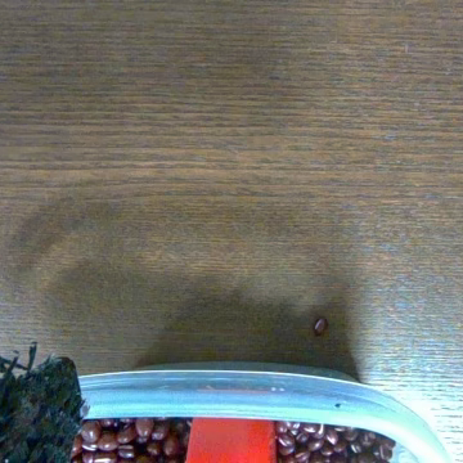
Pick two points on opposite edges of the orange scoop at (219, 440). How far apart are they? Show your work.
Actual size ≈ 3.1 cm
Edge pixels: (189, 440), (274, 440)
Size in pixels = 274 - 189 = 85 px
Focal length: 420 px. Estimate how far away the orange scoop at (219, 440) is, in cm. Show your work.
Depth = focal length · actual size / size in pixels = 420 · 3.1 / 85 = 15.3 cm
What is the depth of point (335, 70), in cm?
19.4
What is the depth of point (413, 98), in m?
0.194
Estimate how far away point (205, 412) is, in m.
0.131
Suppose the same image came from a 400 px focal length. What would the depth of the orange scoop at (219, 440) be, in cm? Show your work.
Depth = focal length · actual size / size in pixels = 400 · 3.1 / 85 = 14.6 cm
